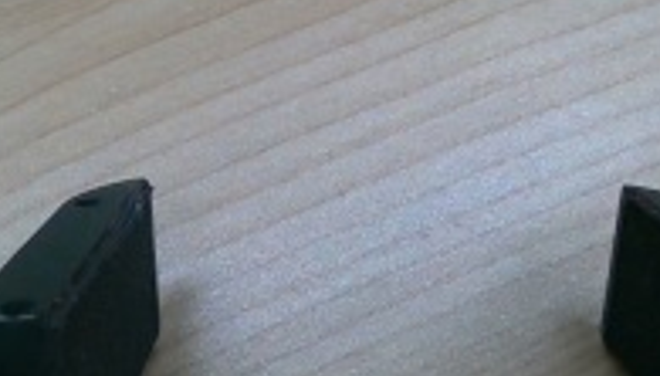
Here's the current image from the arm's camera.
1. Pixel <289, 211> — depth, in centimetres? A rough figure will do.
Around 12 cm.
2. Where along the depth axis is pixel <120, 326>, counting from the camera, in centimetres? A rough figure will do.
8 cm from the camera.
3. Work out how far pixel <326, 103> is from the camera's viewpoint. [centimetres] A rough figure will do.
Its depth is about 13 cm.
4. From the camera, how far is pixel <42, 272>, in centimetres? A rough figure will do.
Estimated at 7 cm.
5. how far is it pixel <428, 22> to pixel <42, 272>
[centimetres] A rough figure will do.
Close to 9 cm.
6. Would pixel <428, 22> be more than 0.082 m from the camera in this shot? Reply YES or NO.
YES
